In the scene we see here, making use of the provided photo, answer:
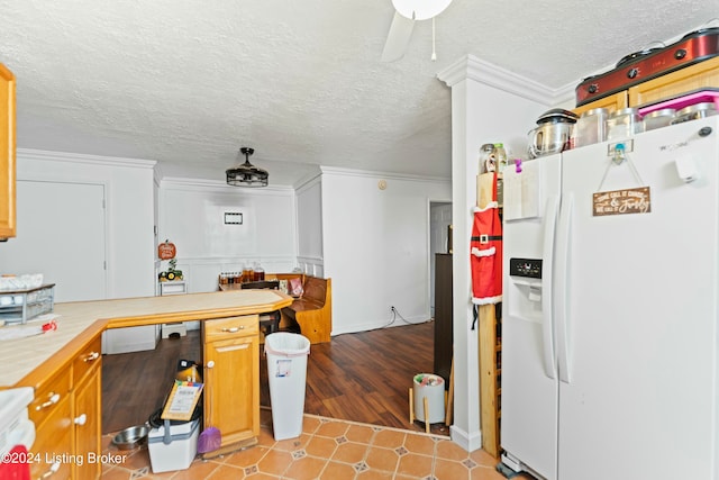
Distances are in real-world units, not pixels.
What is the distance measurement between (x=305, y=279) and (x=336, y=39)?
3806mm

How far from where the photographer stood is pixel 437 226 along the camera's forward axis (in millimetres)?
5930

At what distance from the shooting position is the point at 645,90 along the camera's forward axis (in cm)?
152

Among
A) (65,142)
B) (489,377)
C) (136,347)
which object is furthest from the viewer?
(136,347)

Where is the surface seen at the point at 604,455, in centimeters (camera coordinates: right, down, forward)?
(103, 90, 132)

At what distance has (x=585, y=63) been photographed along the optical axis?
6.07 ft

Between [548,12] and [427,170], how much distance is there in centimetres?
314

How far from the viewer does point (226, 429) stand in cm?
189

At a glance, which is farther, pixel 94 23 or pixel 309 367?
pixel 309 367

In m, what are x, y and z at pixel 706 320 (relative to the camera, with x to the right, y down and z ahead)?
(1.18, 0.27, 1.07)

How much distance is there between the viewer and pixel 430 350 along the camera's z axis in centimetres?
377

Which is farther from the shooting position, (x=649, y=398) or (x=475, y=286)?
(x=475, y=286)

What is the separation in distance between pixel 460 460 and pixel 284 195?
463 centimetres

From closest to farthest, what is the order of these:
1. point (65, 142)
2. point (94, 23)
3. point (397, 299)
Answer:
point (94, 23)
point (65, 142)
point (397, 299)

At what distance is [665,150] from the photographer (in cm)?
116

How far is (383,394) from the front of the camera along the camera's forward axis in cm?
269

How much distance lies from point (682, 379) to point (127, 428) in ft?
9.95

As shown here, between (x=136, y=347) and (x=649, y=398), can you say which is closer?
(x=649, y=398)

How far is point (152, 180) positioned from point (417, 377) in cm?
383

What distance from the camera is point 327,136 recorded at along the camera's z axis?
305 centimetres

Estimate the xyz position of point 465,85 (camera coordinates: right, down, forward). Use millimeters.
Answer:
(632, -916, 1881)

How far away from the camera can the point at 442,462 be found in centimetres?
182

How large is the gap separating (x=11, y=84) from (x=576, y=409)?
9.52 ft
